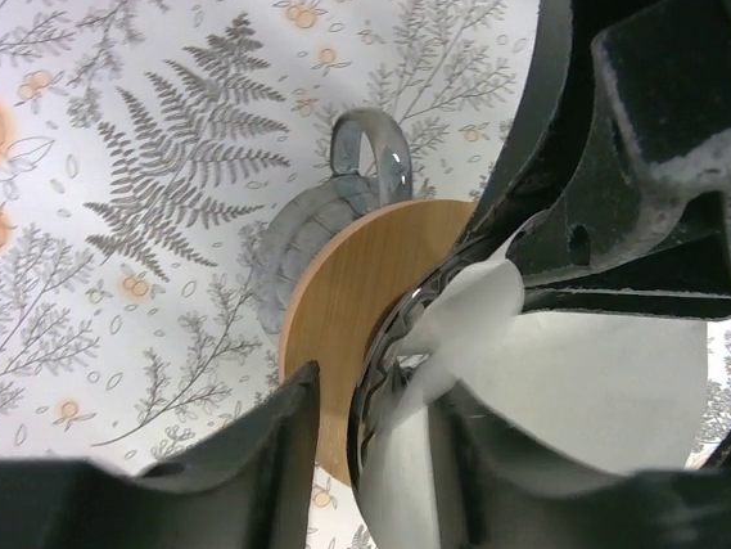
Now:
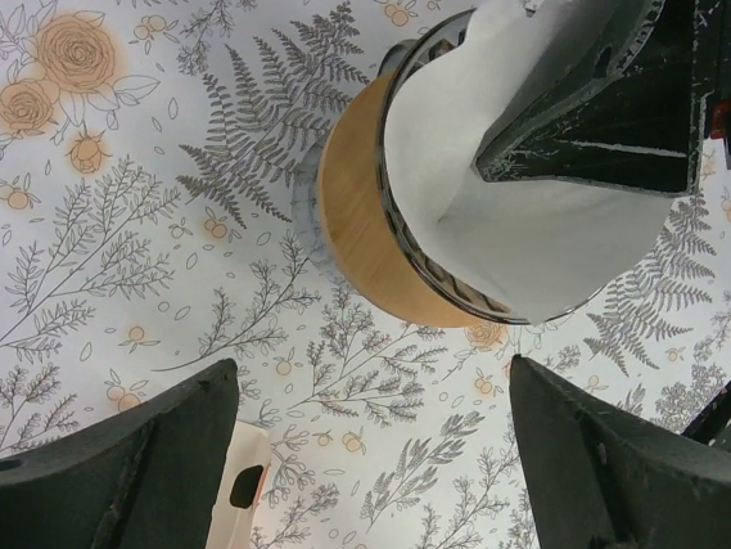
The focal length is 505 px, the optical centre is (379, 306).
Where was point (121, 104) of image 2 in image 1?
[17, 172]
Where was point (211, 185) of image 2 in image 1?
[124, 241]
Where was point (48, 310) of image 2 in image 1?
out of view
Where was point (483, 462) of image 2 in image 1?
hidden
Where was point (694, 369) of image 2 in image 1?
[728, 362]
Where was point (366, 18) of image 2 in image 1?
[267, 27]
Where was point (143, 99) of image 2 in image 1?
[39, 162]
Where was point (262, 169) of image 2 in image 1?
[176, 214]
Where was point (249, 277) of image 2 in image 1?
[180, 332]
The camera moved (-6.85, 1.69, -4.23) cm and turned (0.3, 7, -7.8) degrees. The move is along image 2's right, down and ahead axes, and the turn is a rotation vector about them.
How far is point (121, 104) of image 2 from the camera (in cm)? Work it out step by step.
Same point in image 1: (17, 172)
Lens distortion: small
With the camera's turn undone = (17, 172) rotated by (-0.3, -7, 7.8) degrees = (-60, 104)
Parallax in x = -60 - 121 = -181 px
Pixels from centre = -60 - 379 = -439 px
Depth = (focal length * move right - pixels from centre * move ahead) / parallax = (505 * (-6.85) - (-439) * (-4.23)) / (-181) = (-3459.25 - 1856.97) / (-181) = -5316.22 / (-181) = 29.4 cm
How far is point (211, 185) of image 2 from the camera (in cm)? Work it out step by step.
Same point in image 1: (124, 241)
Lens distortion: small
With the camera's turn undone = (124, 241) rotated by (-0.3, -7, 7.8) degrees = (54, 198)
Parallax in x = 54 - 211 = -157 px
Pixels from centre = 54 - 379 = -325 px
Depth = (focal length * move right - pixels from centre * move ahead) / parallax = (505 * (-6.85) - (-325) * (-4.23)) / (-157) = (-3459.25 - 1374.75) / (-157) = -4834 / (-157) = 30.8 cm
